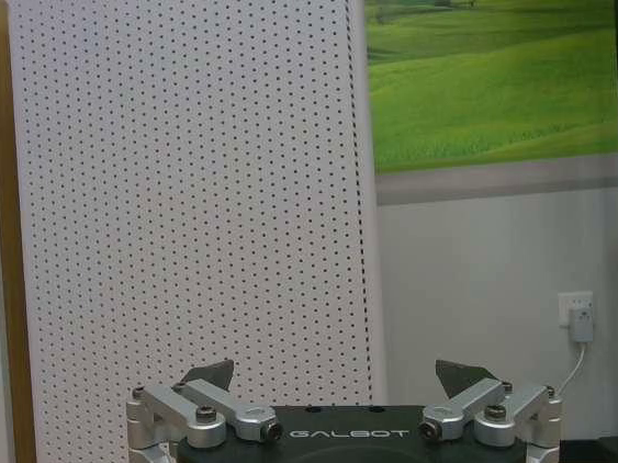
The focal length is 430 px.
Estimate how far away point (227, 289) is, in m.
0.625
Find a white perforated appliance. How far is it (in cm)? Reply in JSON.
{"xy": [191, 219], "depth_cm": 62.8}
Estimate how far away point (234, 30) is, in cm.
61.6
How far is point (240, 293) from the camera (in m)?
0.623
